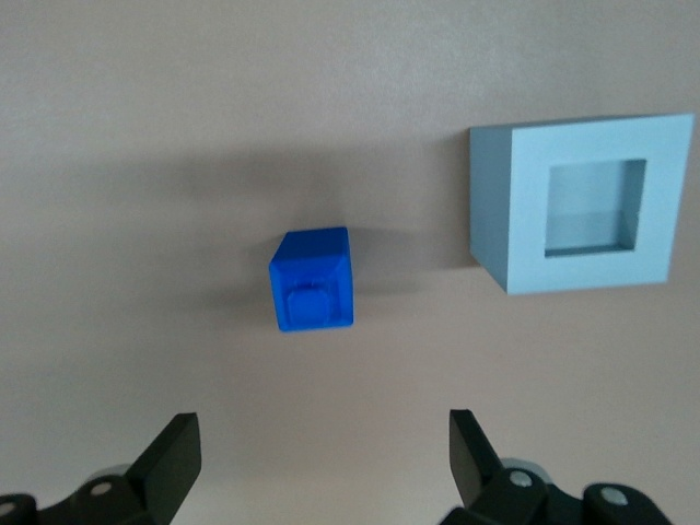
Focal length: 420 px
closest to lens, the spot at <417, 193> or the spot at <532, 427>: the spot at <417, 193>
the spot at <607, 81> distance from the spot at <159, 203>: 31.6 cm
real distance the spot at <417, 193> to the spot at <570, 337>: 17.3 cm
